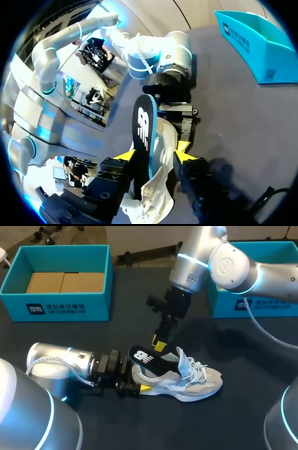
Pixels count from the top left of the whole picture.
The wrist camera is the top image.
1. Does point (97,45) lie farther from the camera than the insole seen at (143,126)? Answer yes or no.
yes
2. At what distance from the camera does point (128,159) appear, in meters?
0.092 m, roughly.
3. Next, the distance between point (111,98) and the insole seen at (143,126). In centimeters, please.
Approximately 250.2 cm.
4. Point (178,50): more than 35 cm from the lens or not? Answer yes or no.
no
